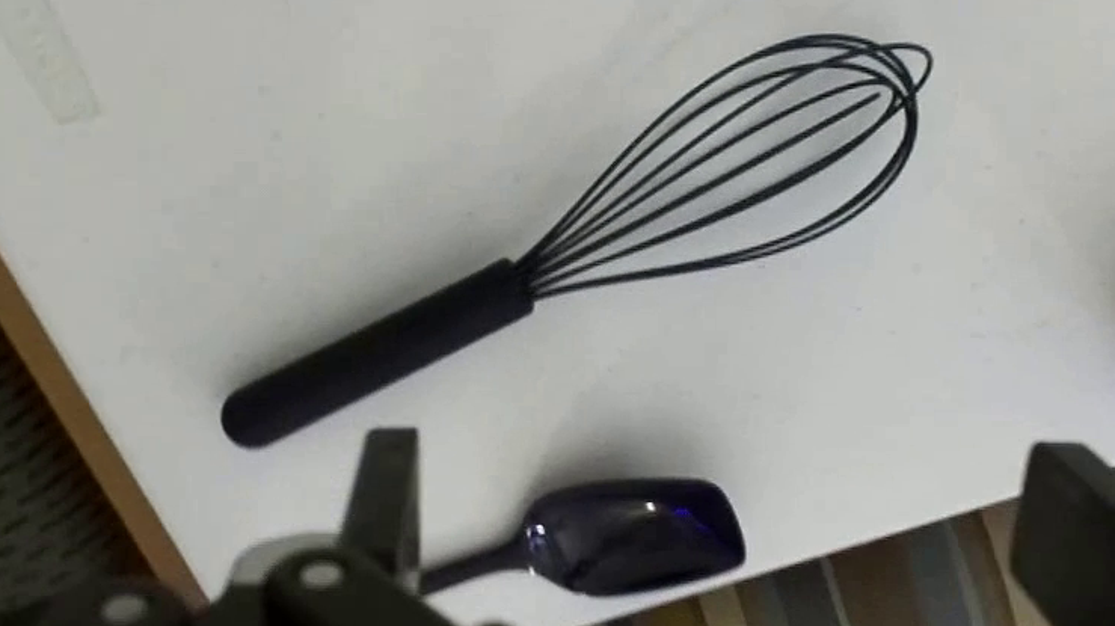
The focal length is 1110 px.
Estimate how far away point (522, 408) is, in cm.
41.7
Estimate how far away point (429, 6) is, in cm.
35.9
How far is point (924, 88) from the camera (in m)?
0.37
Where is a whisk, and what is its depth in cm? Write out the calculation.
Position in the image: (815, 95)
Edges: (224, 426), (930, 73)
Span in the image = √((930 − 224)² + (426 − 73)²) = 789 px
True span ≈ 27.4 cm
Depth = focal length × true span / span in the image = 1110 × 27.4 / 789 = 38.5 cm
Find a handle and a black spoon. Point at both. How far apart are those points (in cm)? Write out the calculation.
Handle: at (480, 302), depth ≈ 38.0 cm
Black spoon: at (614, 536), depth ≈ 41.6 cm
Offset across the image ≈ 9.9 cm
Depth offset = 41.6 − 38.0 = 3.6 cm
Total distance = √(offset across the image² + depth offset²) = √(9.9² + 3.6²) = 10.5 cm
